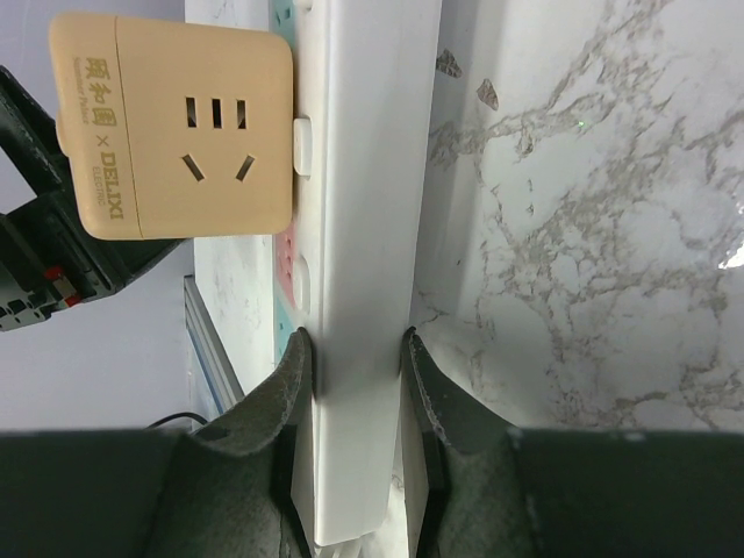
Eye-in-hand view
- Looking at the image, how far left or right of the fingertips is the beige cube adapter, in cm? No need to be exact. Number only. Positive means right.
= -5
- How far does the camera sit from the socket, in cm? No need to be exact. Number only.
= 11
